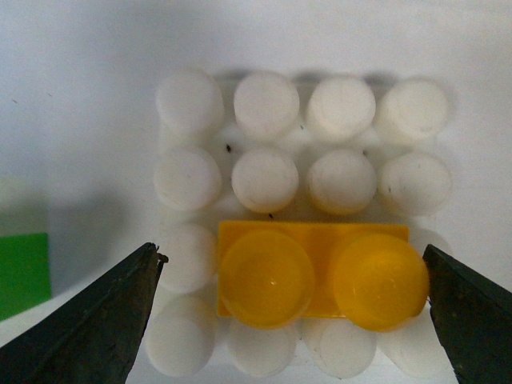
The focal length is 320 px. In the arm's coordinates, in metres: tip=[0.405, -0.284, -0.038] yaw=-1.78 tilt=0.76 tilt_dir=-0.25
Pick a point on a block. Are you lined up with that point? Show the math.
Block: at (320, 276)
Going straight down, the gripper lands at: (287, 254)
Error right in the image ≈ 0.010 m
Error up in the image ≈ -0.006 m
Image right, in the arm's axes = (cos(yaw), sin(yaw)) = (cos(-1.78), sin(-1.78)) = (-0.208, -0.978)
Image up, in the arm's axes = (-sin(yaw), cos(yaw)) = (0.978, -0.208)
Move = error right × image right + error up × image up = 0.010 × (-0.208, -0.978) + (-0.006) × (0.978, -0.208) = (-0.008, -0.009) m
Goal = tip + move = (0.405, -0.284) + (-0.008, -0.009) = (0.397, -0.293) m
Distance to move = √((-0.008)² + (-0.009)²) = 0.012 m
Lined up (within 0.02 m)? 0.012 < 0.02, so yes
